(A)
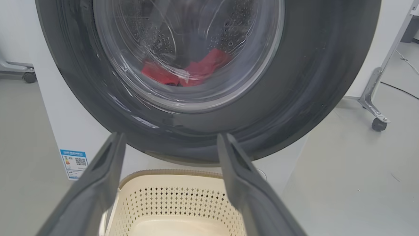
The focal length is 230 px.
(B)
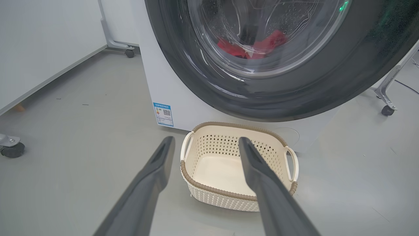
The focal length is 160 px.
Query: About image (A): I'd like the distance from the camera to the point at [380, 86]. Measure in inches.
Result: 63.1 in
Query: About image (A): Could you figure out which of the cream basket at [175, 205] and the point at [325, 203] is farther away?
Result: the point at [325, 203]
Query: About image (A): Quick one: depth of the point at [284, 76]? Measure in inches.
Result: 16.0 in
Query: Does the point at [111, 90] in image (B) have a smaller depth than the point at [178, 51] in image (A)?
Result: no
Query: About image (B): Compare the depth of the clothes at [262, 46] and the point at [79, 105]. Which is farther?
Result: the point at [79, 105]
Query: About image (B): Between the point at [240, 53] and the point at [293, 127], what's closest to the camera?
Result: the point at [240, 53]
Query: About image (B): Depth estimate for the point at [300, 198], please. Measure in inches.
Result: 19.7 in
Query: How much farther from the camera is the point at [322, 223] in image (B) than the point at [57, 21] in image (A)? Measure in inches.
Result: 3.7 in
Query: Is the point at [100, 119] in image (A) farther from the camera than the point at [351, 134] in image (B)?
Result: no
